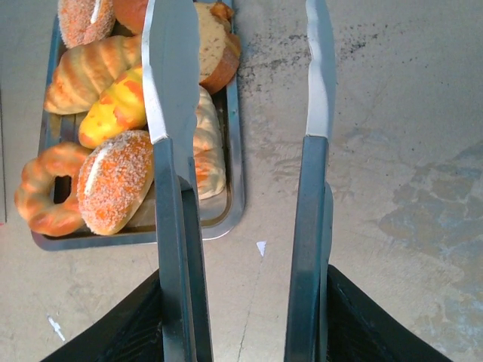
Because of the sugared roll at (86,20), which side of the frame is the risky lane, right or left?
left
Hooking the sugared roll at (86,20) and towing it leftward across the picture would take it which way, toward the centre or away from the centre?
away from the centre
